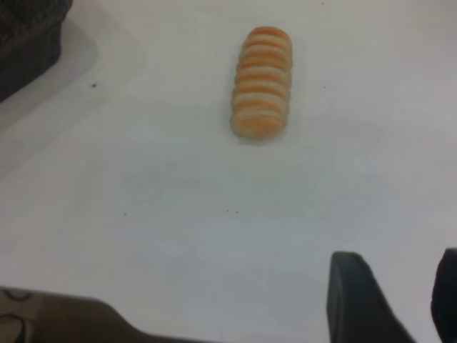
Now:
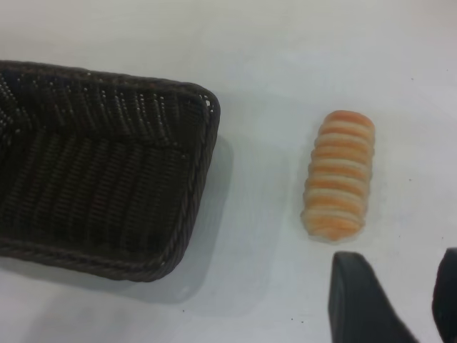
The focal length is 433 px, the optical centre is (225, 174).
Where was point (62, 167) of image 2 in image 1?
out of view
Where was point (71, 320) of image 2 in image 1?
[11, 231]
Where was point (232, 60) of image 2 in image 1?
out of view
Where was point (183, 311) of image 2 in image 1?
[124, 212]
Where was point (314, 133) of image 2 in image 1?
[239, 52]
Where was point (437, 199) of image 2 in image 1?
[348, 102]
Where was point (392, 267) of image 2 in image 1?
[312, 160]
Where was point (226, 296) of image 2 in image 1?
[165, 197]
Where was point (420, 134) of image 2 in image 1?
[332, 49]
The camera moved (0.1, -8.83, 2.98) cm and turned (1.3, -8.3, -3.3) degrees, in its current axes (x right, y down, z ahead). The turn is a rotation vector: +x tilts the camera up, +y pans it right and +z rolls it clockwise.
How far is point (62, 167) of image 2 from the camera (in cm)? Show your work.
In image 1: out of view, so can't triangulate
Estimated depth ≈ 50.4 cm
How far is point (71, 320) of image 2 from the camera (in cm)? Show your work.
In image 1: (11, 231)
Lens distortion: small
Corrected for the turn = (11, 231) rotated by (-1.3, 8.3, 3.3) degrees = (81, 227)
Shift in y = 227 - 320 = -93 px
Pixels from centre = 227 - 174 = 53 px
Depth = (focal length × move down - pixels from centre × move ahead) / shift = (433 × (-8.83) - 53 × 2.98) / (-93) = (-3823.39 - 157.94) / (-93) = -3981.33 / (-93) = 42.8 cm
